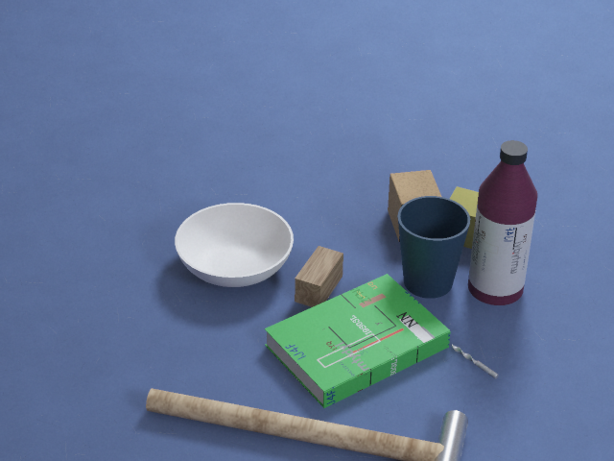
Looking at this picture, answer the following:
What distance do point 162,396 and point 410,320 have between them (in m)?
0.300

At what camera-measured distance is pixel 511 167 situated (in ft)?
4.784

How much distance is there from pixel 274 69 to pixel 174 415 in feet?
2.384

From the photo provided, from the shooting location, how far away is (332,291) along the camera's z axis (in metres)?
1.575

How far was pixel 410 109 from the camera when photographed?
1.889 meters

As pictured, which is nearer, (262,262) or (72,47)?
(262,262)

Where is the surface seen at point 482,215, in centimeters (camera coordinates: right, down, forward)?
(20.1, -1.7, 149.7)

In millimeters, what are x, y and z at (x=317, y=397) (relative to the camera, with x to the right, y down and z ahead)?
(11, 183, 1434)

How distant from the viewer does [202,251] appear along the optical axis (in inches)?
63.75

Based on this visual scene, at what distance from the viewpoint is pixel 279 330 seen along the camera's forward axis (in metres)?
1.483

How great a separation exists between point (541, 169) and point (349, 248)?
0.317 m

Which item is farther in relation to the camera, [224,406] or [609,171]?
[609,171]

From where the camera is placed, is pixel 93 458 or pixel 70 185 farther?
pixel 70 185

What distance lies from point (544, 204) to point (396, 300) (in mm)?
305

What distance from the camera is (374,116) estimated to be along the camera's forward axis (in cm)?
187.4

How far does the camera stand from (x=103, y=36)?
6.704 ft

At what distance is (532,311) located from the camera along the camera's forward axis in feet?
5.089
